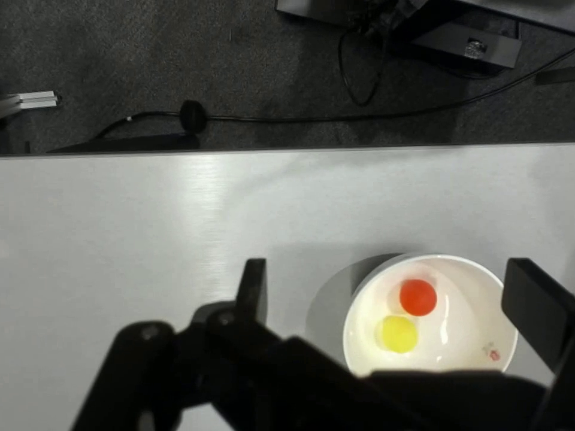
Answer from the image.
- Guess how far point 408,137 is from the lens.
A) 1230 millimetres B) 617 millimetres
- A) 1230 millimetres
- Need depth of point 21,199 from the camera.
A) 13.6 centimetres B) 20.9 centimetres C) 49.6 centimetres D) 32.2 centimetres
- C) 49.6 centimetres
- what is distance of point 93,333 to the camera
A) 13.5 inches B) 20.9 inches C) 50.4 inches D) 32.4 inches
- B) 20.9 inches
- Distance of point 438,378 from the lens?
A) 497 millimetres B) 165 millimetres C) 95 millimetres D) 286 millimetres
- C) 95 millimetres
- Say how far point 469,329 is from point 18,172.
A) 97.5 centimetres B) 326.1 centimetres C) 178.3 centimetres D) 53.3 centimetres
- D) 53.3 centimetres
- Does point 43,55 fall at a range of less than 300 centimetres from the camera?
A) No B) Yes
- B) Yes
